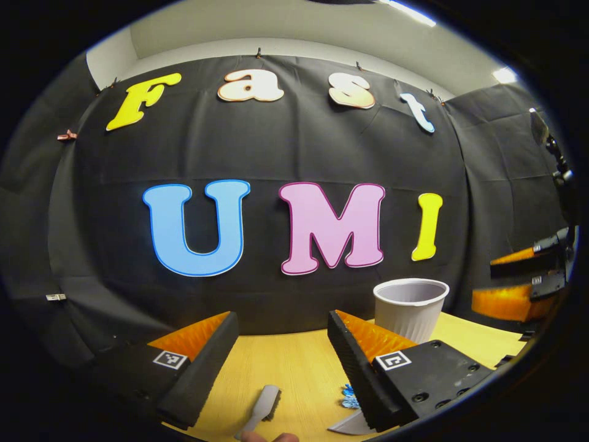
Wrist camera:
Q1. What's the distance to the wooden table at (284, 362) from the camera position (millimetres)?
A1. 444

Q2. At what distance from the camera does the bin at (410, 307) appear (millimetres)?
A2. 343

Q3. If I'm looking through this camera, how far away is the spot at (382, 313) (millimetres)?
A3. 408

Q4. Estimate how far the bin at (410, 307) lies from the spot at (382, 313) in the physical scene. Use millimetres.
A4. 88

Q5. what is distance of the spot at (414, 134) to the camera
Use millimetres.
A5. 593

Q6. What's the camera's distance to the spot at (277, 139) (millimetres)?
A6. 501

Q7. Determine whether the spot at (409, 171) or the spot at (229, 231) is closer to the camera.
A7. spot at (229, 231)

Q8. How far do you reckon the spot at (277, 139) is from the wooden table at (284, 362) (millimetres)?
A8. 740

